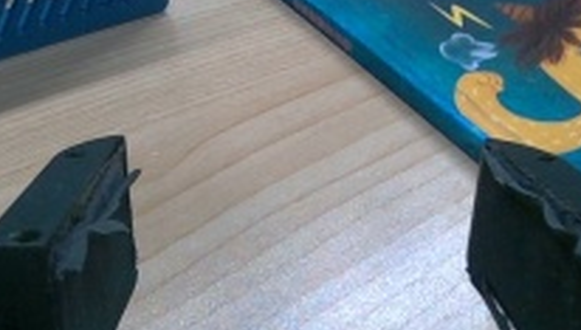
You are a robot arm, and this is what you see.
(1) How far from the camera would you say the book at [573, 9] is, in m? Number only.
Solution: 0.203
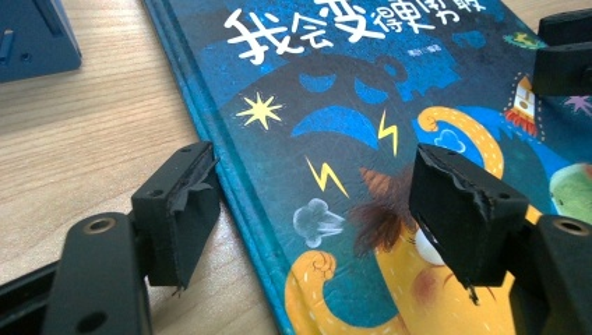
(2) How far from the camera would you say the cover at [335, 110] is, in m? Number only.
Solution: 0.126
